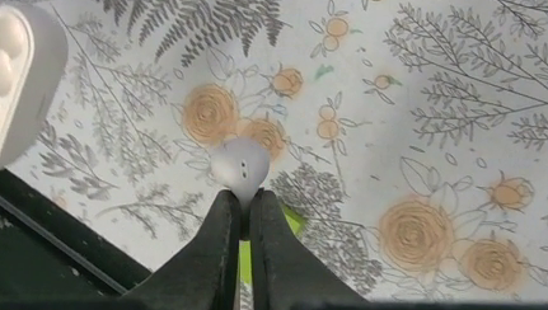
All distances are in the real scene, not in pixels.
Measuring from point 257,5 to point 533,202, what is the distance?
195 millimetres

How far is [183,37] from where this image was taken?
0.364 meters

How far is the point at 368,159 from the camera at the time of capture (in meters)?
0.321

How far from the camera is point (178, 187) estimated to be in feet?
1.198

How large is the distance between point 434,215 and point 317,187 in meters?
0.068

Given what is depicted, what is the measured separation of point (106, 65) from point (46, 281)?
0.167 metres

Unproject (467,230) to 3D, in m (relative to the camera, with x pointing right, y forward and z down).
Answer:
(0.104, 0.302, 0.040)

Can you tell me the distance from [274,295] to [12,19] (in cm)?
14.6

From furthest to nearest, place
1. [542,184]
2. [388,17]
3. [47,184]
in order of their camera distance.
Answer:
[47,184]
[388,17]
[542,184]

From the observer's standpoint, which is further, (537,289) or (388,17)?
(388,17)

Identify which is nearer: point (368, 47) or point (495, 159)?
point (495, 159)

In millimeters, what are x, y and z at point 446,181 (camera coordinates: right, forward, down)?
(94, 306, 14)

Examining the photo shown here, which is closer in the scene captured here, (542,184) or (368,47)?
(542,184)

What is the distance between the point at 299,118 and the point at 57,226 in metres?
0.203

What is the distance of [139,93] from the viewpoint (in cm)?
37.7

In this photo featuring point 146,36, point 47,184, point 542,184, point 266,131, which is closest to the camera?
point 542,184

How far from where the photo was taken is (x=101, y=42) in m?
0.388

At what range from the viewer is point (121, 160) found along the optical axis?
1.253 feet

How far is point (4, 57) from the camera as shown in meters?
0.182

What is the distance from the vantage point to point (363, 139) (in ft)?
1.057

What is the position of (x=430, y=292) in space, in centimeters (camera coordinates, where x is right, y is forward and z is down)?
(8.6, 30.9, 7.6)

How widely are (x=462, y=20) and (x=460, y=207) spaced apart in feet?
0.335

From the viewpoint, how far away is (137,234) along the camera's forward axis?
0.377 metres
